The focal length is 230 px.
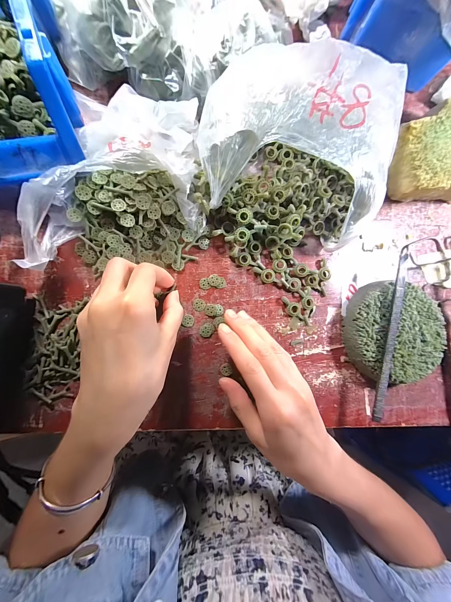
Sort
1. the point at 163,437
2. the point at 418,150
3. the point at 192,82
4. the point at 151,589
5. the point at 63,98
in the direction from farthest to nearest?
the point at 163,437 > the point at 418,150 > the point at 192,82 > the point at 63,98 > the point at 151,589

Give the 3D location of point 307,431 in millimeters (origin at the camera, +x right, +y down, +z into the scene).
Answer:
(64, 102, 178)

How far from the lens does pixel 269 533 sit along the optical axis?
0.224 meters

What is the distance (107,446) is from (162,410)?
6.6cm

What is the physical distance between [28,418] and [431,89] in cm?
56.6

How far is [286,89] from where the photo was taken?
17.8cm

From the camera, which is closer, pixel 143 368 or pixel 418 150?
pixel 143 368

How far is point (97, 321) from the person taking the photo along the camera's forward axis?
0.472ft

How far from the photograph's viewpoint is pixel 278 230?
8.66 inches

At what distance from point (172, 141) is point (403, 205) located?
265 millimetres

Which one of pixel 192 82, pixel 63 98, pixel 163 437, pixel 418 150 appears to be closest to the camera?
pixel 63 98

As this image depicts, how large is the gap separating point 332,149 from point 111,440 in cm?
26.9

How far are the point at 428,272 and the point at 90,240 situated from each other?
364mm

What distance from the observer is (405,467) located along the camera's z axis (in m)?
0.642

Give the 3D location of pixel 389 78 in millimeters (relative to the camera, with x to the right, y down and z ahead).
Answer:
(139, -187, 195)

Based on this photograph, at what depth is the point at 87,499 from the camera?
7.07 inches

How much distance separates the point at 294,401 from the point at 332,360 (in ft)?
0.299

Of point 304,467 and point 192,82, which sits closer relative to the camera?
point 304,467

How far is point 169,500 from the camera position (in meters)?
0.244

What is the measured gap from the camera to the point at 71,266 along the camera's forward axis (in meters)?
0.210

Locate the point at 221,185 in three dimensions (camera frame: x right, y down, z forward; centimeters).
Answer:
(-0.4, -9.9, 19.7)

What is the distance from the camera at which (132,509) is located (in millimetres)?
212
